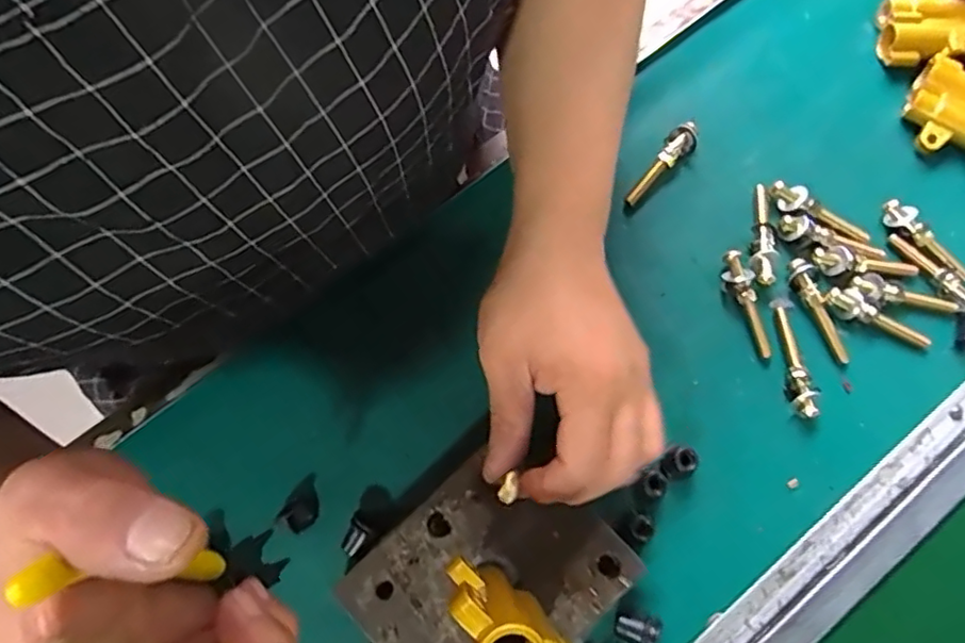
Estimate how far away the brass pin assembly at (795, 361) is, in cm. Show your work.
Edge pixels: (771, 301), (812, 419)
Physical size ≈ 7.0 cm
Apparent size = √((812 − 771)² + (419 − 301)²) = 125 px
Focal length ≈ 620 px
Depth = focal length × physical size / apparent size = 620 × 7.0 / 125 = 34.7 cm
